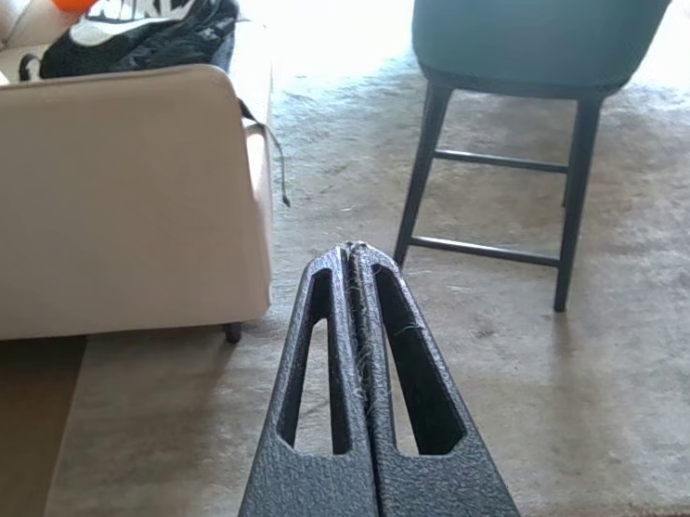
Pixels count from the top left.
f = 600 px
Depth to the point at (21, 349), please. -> Roughly 4.2 feet
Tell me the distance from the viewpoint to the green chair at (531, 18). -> Roughly 3.1 feet
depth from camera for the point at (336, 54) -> Roughly 7.1 feet
